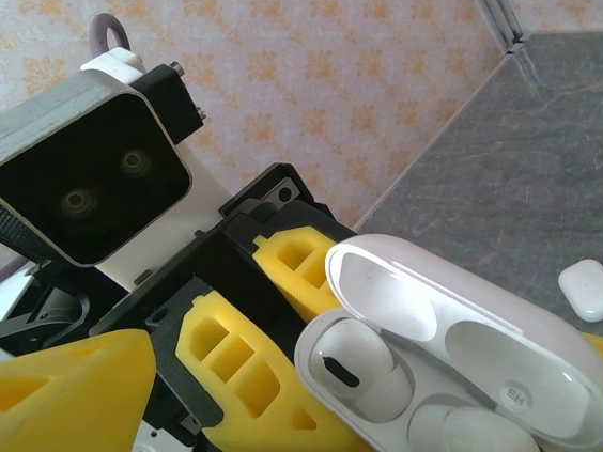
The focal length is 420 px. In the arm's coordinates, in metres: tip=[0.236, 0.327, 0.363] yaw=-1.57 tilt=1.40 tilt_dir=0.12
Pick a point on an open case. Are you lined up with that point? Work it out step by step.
Open case: at (470, 349)
Going straight down, the gripper lands at: (348, 349)
Gap right in the picture ≈ 0.027 m
Gap up in the picture ≈ -0.009 m
Picture right, in the arm's axes = (cos(yaw), sin(yaw)) = (cos(-1.57), sin(-1.57)) = (0.001, -1.000)
Picture up, in the arm's axes = (-sin(yaw), cos(yaw)) = (1.000, 0.001)
Move = gap right × picture right + gap up × picture up = 0.027 × (0.001, -1.000) + (-0.009) × (1.000, 0.001) = (-0.009, -0.027) m
Goal = tip + move = (0.236, 0.327) + (-0.009, -0.027) = (0.227, 0.300) m
Length of the move = √((-0.009)² + (-0.027)²) = 0.028 m
Lined up (within 0.02 m)? 0.028 ≥ 0.02, so no
